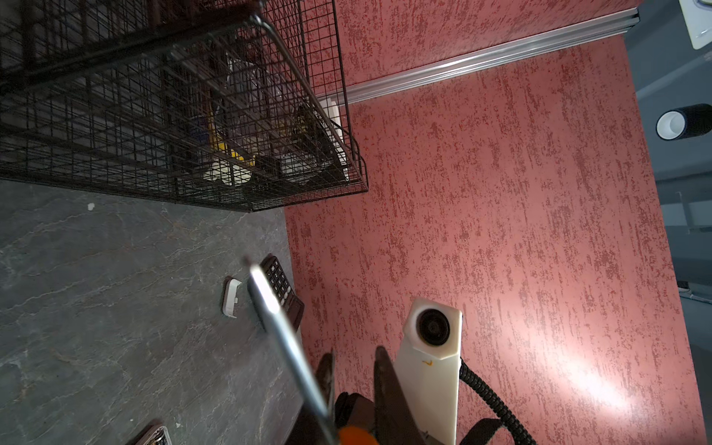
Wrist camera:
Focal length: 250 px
how far between the point at (x=624, y=165) and the point at (x=320, y=429)
I need it in centimeters. Leave out the unit. -> 90.2
Depth check: is the point at (x=514, y=233) in front of the point at (x=320, y=429) from the camera's point of view? (yes/no) -> no
The point at (x=624, y=165) vs the point at (x=131, y=289): is the first one nearer the camera? (yes/no) -> no
distance camera the point at (x=193, y=194)
I need it in centimeters. Leave out the unit. -> 36.4
How far off is the point at (x=62, y=199) from the point at (x=453, y=408), in centimeters? Leave out the unit. -> 35.1
Between the point at (x=193, y=194) and the point at (x=131, y=289), what's the distance, in centimeters? Leave out the unit. -> 14.2
